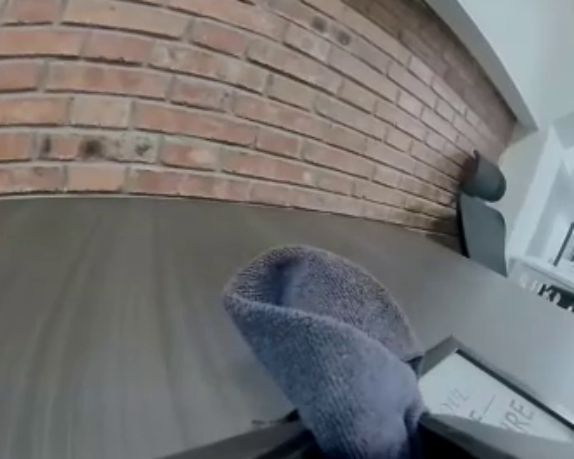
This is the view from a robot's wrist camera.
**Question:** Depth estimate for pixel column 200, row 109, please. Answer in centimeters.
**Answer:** 53.7

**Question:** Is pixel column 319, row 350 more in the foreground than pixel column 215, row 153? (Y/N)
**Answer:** Y

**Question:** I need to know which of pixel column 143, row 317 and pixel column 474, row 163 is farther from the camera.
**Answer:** pixel column 474, row 163

